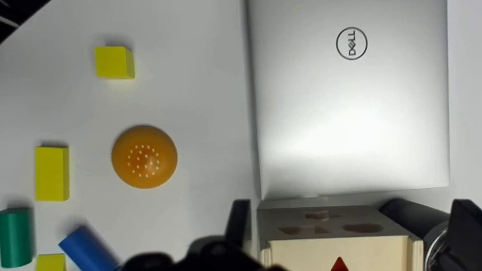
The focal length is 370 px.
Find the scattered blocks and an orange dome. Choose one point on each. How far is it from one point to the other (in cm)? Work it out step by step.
Scattered blocks: at (51, 174), depth ≈ 39.6 cm
Orange dome: at (144, 157), depth ≈ 39.8 cm
Difference across the image ≈ 10.1 cm
Depth difference = 39.8 − 39.6 = 0.2 cm
Total distance = √(difference across the image² + depth difference²) = √(10.1² + 0.2²) = 10.1 cm
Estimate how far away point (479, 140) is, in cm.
45.8
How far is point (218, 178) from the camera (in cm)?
42.9
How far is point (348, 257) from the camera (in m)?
0.317
